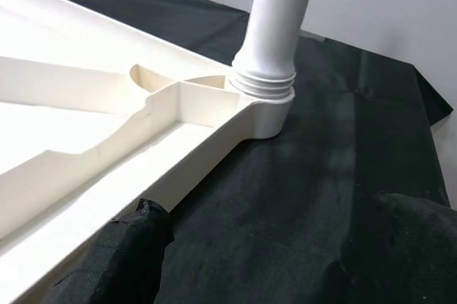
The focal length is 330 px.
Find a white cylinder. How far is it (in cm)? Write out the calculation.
Pixel: (263, 74)
Edges: (246, 33), (296, 42)
Size in the image = sqrt((296 - 246)^2 + (42 - 33)^2) = 51 px
Physical size ≈ 3.8 cm
Distance from the camera = focal length * physical size / size in the image = 330 * 3.8 / 51 = 24.6 cm
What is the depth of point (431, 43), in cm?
53.1
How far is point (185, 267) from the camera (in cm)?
16.1
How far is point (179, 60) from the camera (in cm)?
28.4
